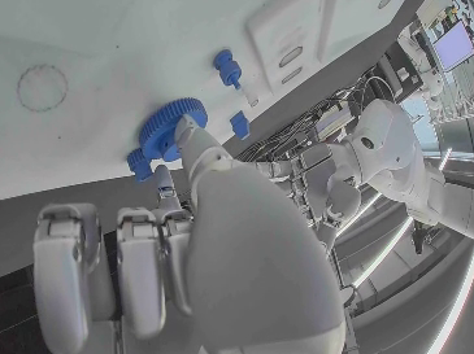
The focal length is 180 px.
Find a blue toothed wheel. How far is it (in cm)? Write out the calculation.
Location: (156, 140)
Endpoints: (147, 157), (195, 99)
Size in pixels = √((195 − 147)² + (157 − 99)²) = 75 px
Actual size ≈ 5.4 cm
Depth = focal length × actual size ÷ size in pixels = 180 × 5.4 ÷ 75 = 13.0 cm
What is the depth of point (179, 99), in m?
0.119
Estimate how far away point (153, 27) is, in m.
0.061
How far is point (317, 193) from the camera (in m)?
0.228
